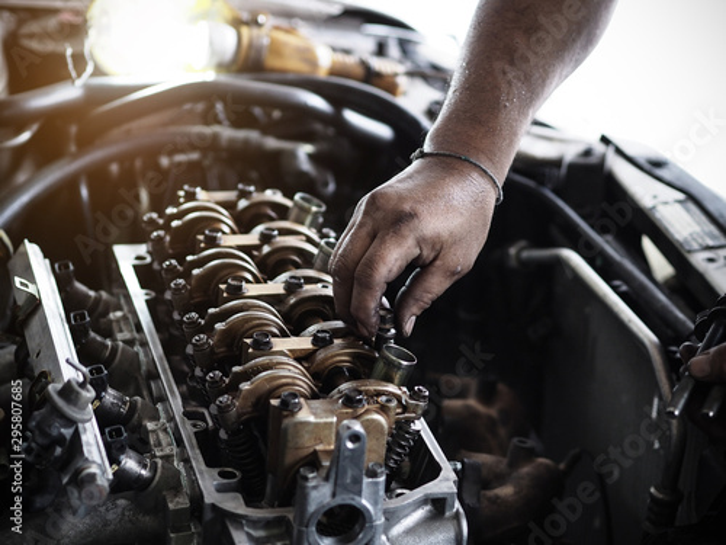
The camera sees the point at [83, 265] at a depth of 1.07m.
The vector from the black beaded bracelet seen at [463, 159] to the valve spring seen at [247, 461] has a length of 0.24m.
Taking depth into account, the point at [83, 265] and the point at [244, 295] are 0.31m apart.
In this photo, of the point at [612, 371] and the black beaded bracelet, the one closer to the camera is the black beaded bracelet.
